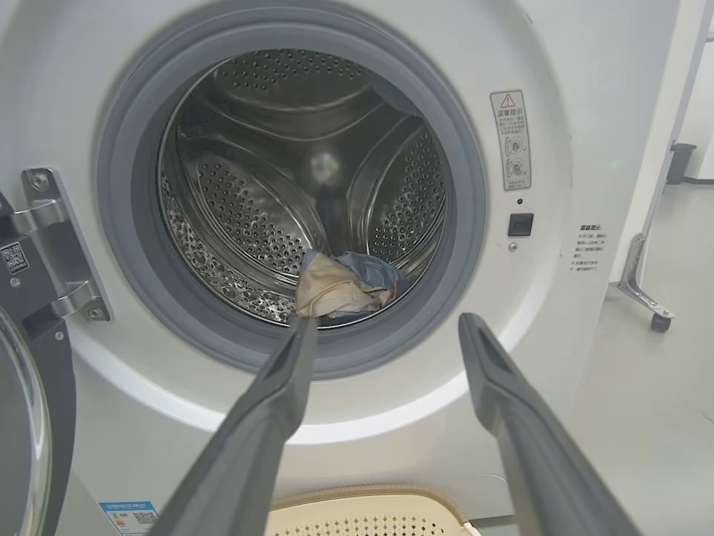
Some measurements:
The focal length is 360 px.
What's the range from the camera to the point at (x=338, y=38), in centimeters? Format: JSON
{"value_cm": 27}
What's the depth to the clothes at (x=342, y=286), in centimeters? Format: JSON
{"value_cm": 47}
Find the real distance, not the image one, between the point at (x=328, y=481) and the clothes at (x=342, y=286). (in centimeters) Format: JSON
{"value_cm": 24}
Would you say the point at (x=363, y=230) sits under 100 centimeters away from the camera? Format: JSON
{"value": true}
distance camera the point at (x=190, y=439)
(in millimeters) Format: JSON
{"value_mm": 382}
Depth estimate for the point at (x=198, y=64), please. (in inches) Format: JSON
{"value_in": 11}
